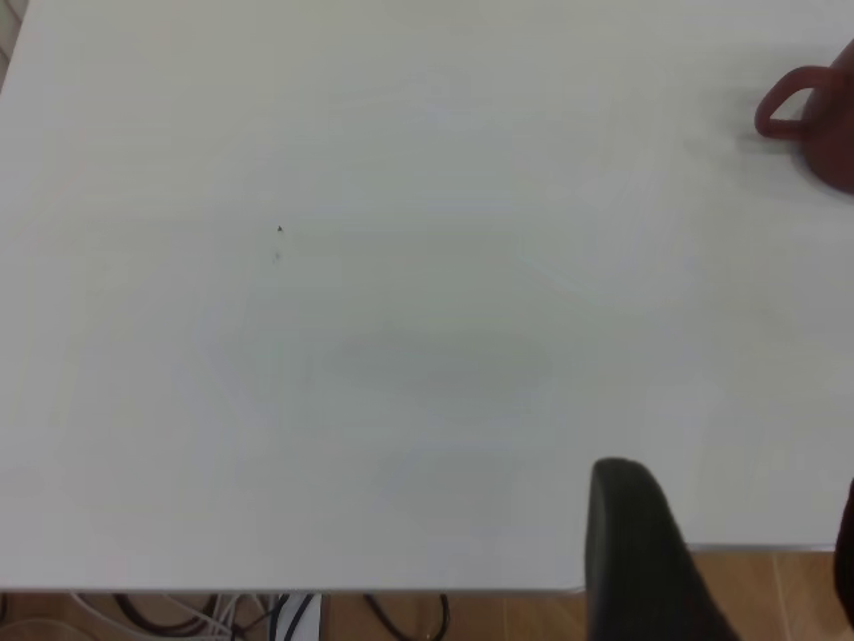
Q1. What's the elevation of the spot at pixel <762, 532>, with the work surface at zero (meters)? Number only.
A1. 0.000

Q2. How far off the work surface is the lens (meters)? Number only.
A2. 0.468

